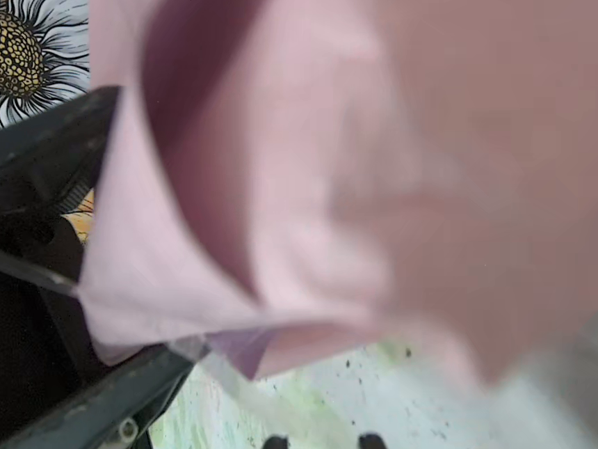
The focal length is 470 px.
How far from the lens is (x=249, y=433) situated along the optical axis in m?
0.247

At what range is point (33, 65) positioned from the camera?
638 mm

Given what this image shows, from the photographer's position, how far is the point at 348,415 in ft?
0.544

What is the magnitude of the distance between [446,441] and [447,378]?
0.051ft

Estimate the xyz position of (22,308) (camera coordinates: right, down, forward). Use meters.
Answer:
(-0.080, 0.022, 0.142)

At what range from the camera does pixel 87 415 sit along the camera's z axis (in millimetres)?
98

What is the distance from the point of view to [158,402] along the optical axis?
13.8 cm

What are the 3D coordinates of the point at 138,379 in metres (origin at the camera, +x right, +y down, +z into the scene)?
(-0.031, 0.028, 0.096)

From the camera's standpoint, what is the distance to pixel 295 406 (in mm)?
199

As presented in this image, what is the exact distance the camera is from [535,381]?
0.101 metres

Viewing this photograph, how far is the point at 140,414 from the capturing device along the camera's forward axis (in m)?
0.141
